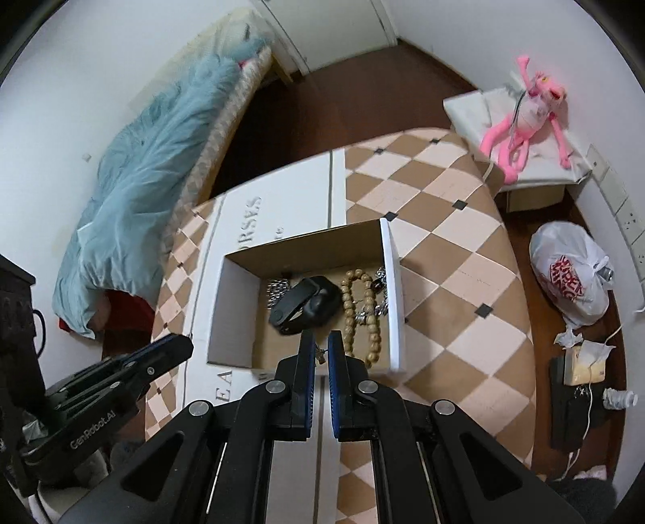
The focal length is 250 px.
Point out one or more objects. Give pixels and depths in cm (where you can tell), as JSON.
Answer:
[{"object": "black smartwatch", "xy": [306, 303], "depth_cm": 22.3}, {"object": "checkered tablecloth", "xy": [452, 258], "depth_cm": 22.1}, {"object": "pink plush toy", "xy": [528, 121]}, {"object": "wooden bead bracelet", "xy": [363, 310]}]

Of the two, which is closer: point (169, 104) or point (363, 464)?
point (363, 464)

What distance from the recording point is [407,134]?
1.016 ft

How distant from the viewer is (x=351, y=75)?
4.525ft

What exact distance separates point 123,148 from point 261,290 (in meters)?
1.961

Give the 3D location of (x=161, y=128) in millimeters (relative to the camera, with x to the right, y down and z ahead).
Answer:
(-581, -532, 651)

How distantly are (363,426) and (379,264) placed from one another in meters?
0.203

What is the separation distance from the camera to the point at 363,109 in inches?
44.30

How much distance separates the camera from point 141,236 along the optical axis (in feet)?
1.407

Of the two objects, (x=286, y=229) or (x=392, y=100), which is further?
(x=392, y=100)

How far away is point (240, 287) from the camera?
10.77 inches

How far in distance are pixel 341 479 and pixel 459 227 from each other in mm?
281

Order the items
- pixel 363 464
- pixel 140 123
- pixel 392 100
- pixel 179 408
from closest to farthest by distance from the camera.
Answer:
1. pixel 363 464
2. pixel 179 408
3. pixel 392 100
4. pixel 140 123

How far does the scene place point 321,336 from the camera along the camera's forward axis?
9.71 inches

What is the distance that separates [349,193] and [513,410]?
0.307m

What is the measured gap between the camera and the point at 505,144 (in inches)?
18.38

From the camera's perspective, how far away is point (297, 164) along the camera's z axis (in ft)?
1.258

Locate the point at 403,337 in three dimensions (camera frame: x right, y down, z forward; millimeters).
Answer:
(64, 50, 183)
